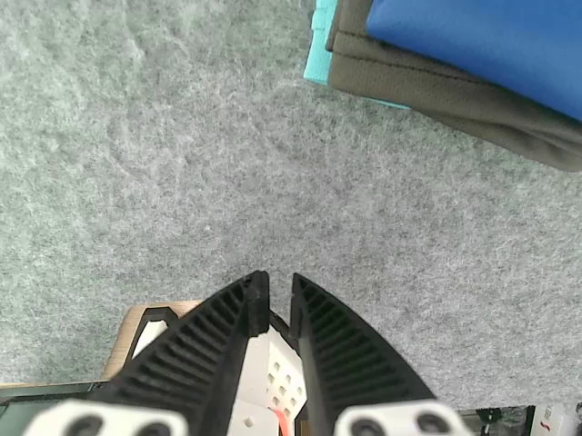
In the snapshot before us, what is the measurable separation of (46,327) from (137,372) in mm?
188

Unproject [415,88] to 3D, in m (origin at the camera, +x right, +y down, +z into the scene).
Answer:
(0.039, -0.044, 0.139)

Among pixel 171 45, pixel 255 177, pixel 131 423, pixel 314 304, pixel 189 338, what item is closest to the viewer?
pixel 131 423

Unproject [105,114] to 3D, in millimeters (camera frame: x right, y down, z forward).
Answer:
(-89, -47, 188)

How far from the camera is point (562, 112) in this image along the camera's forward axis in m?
0.129

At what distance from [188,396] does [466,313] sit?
19.1 centimetres

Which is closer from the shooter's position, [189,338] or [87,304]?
[189,338]

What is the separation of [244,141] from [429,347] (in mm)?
159

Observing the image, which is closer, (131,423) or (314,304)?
(131,423)

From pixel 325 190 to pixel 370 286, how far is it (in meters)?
0.062

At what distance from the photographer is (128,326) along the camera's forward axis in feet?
0.772

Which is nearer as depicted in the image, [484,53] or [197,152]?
[484,53]

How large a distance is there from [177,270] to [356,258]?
9.6 cm

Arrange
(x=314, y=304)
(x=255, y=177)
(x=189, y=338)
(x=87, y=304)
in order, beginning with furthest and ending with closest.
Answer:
(x=87, y=304) → (x=255, y=177) → (x=314, y=304) → (x=189, y=338)

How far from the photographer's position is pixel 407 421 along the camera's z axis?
0.073 m

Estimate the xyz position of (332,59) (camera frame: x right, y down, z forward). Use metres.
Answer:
(0.011, -0.054, 0.140)

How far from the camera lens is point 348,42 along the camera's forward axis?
0.442 ft

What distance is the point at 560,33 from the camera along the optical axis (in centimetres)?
11.0

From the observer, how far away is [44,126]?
0.191 m

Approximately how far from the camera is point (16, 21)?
6.82 inches

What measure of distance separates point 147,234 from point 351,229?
0.346ft

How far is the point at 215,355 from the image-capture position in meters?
0.096

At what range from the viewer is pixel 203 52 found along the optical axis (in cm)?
17.8
